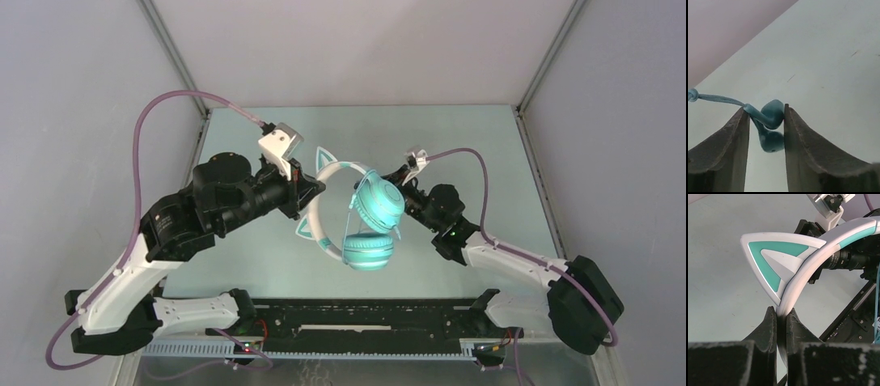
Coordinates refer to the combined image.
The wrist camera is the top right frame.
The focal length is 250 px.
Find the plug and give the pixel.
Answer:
[771, 123]

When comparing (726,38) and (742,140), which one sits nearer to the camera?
(742,140)

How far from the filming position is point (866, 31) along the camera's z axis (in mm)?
549

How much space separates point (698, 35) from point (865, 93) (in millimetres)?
489

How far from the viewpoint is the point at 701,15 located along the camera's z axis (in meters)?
0.676

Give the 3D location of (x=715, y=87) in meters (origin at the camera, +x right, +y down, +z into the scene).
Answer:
(-0.181, -0.023, 0.653)

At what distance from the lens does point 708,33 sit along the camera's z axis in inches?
28.01

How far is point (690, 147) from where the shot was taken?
21.54 inches

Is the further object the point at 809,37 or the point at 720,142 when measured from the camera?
the point at 809,37

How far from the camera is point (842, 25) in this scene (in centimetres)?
59.5

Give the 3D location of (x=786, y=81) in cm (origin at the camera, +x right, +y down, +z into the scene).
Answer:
(0.3, -3.3, 55.3)

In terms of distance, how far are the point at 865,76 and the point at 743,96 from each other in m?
0.271

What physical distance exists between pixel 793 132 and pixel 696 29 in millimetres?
665

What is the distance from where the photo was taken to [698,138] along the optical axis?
0.552 meters

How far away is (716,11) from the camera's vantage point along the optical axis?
0.694m

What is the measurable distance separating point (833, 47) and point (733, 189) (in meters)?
0.513

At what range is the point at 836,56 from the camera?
53.8cm

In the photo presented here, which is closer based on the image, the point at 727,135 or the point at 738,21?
the point at 727,135
